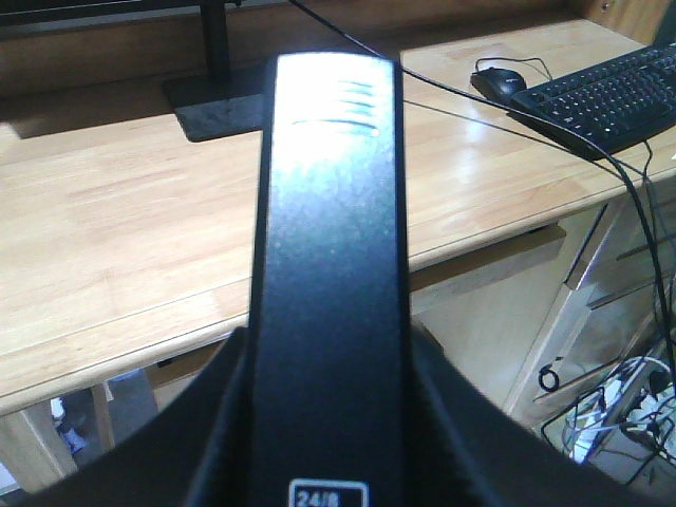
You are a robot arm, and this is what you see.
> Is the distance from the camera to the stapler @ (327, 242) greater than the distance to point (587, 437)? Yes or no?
no
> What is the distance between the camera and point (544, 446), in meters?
0.077 meters
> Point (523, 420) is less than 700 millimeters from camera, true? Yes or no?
no
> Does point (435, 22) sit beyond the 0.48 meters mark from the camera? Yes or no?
yes
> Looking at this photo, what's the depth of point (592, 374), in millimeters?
1122 millimeters
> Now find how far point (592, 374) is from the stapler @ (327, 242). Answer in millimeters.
1212 millimeters
